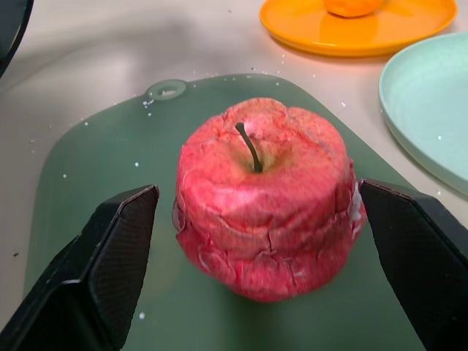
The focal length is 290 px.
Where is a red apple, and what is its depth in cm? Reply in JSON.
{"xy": [265, 195], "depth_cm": 8.7}
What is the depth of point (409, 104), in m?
0.210
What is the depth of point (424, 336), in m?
0.067
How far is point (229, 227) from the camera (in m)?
0.090
